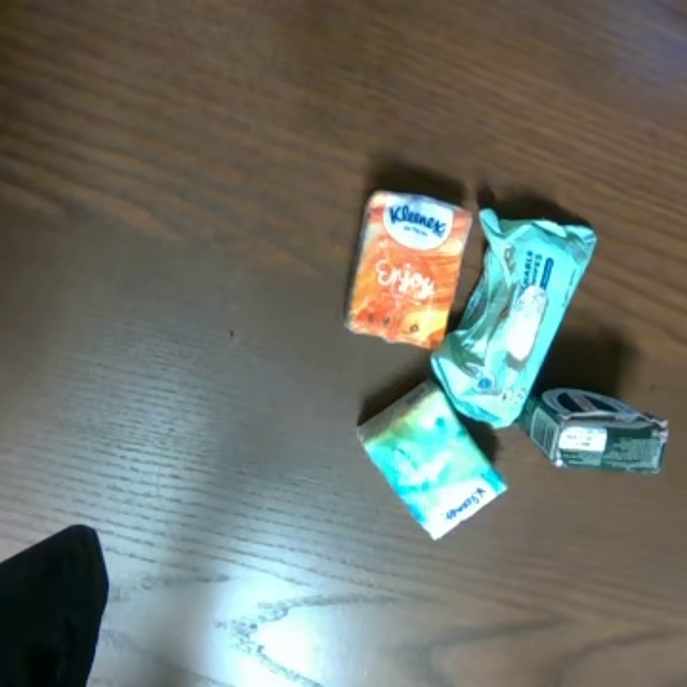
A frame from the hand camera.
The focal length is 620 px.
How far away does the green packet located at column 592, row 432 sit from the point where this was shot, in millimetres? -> 315
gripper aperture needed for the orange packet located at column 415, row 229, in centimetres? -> 5.1
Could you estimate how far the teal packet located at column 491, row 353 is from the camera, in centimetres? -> 32.9
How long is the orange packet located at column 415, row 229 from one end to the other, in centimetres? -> 7.5
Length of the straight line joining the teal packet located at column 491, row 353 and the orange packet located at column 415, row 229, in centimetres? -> 7.7
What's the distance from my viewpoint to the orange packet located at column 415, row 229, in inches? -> 12.3
